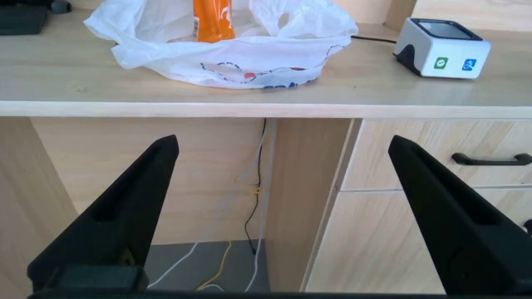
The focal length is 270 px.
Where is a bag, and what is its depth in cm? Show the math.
Position in the image: (241, 62)
Edges: (115, 44), (348, 44)
Apparent span = 348 - 115 = 233 px
Physical span ~ 30.7 cm
Distance = focal length * physical span / apparent span = 270 * 30.7 / 233 = 35.6 cm
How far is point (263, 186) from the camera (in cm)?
103.2
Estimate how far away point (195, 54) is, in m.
0.310
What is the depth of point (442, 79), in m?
0.426
